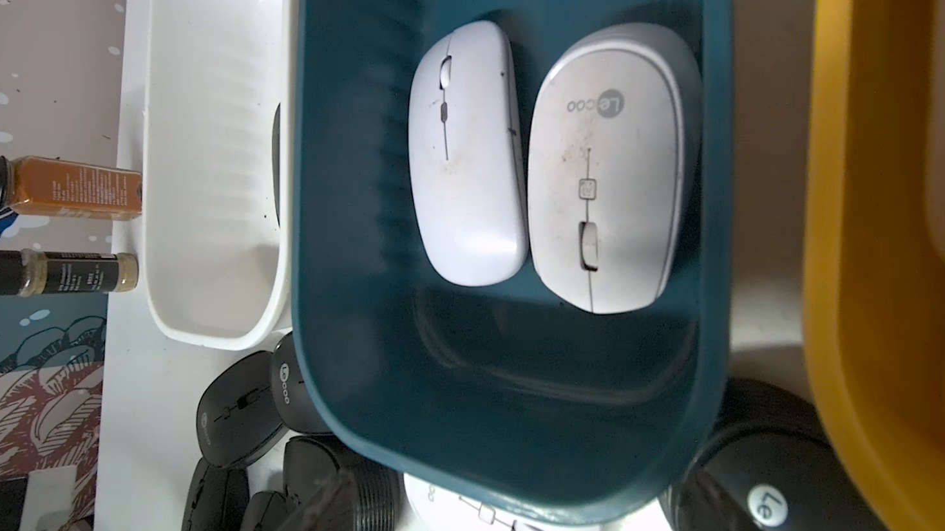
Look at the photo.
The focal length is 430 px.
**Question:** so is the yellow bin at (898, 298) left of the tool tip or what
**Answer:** nope

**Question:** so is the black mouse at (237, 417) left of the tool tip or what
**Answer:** yep

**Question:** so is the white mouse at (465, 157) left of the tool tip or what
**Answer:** yep

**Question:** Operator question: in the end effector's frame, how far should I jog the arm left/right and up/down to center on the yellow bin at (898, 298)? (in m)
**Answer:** right by 0.108 meters / up by 0.020 meters

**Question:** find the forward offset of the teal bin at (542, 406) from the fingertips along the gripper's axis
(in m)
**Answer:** about 0.065 meters

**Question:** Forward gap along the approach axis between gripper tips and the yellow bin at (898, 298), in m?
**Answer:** about 0.043 meters

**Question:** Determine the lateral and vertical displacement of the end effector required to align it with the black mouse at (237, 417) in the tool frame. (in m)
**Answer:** left by 0.185 meters / down by 0.130 meters

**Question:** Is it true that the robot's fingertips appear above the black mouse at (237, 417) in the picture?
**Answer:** nope

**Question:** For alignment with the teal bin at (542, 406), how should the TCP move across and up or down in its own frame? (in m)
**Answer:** right by 0.008 meters / down by 0.041 meters

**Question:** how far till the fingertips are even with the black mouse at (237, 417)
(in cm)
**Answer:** about 14.2 centimeters

